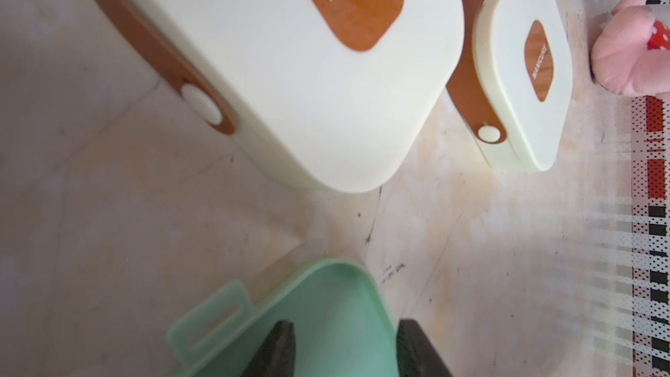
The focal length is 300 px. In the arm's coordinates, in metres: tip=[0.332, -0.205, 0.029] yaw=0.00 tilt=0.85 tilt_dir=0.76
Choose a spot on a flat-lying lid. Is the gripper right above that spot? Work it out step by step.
Flat-lying lid: at (327, 309)
Spot straight below the gripper: (319, 322)
Gap right in the picture ≈ 0.003 m
Gap up in the picture ≈ 0.003 m
Picture right, in the arm's axes = (cos(yaw), sin(yaw)) = (cos(0.00), sin(0.00)) = (1.000, 0.000)
Picture up, in the arm's axes = (-sin(yaw), cos(yaw)) = (0.000, 1.000)
Move = gap right * picture right + gap up * picture up = 0.003 * (1.000, 0.000) + 0.003 * (0.000, 1.000) = (0.003, 0.003) m
Target = tip + move = (0.332, -0.205) + (0.003, 0.003) = (0.335, -0.202) m
Distance to move = sqrt(0.003^2 + 0.003^2) = 0.004 m
Lined up (within 0.02 m)? 0.004 < 0.02, so yes
